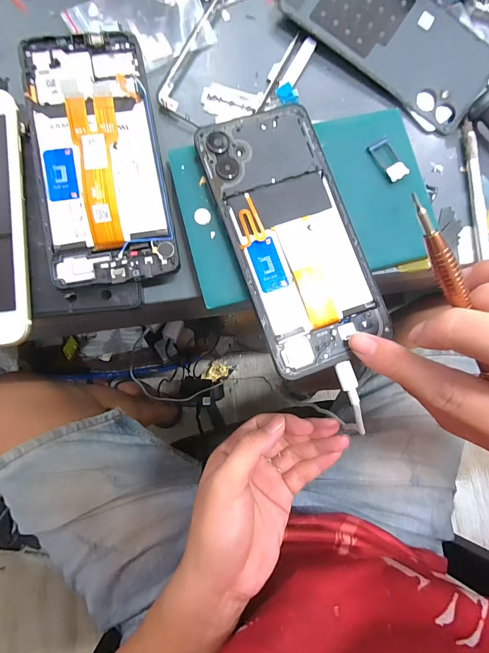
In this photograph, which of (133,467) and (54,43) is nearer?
(54,43)

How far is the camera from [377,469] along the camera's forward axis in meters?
0.422

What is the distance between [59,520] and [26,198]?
357 millimetres

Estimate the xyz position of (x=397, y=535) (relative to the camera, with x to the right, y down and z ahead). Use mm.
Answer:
(195, 266, 404)

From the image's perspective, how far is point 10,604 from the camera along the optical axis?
2.618 feet

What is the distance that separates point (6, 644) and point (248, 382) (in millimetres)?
877

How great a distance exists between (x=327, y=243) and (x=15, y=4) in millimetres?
277

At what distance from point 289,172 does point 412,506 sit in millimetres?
429

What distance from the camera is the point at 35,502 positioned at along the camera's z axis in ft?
1.204

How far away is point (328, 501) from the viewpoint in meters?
0.419

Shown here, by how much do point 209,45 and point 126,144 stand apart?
11.2cm

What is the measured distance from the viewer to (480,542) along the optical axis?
914 mm

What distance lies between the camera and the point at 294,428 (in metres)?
0.262

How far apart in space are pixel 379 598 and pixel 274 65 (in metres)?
0.430

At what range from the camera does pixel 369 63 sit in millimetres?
236

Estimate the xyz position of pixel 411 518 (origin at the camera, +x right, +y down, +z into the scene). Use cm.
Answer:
(21.1, 24.3, 40.1)

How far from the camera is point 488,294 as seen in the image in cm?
14.1

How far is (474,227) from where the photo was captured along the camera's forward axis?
0.233 metres

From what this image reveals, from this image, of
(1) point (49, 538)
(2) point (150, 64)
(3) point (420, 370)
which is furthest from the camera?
(1) point (49, 538)

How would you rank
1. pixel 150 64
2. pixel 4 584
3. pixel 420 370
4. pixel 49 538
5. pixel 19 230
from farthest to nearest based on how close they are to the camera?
pixel 4 584
pixel 49 538
pixel 150 64
pixel 19 230
pixel 420 370

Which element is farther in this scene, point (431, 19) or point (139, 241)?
point (431, 19)

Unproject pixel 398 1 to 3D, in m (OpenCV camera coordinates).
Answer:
(0.115, -0.241, 0.236)

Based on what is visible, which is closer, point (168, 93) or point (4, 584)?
point (168, 93)
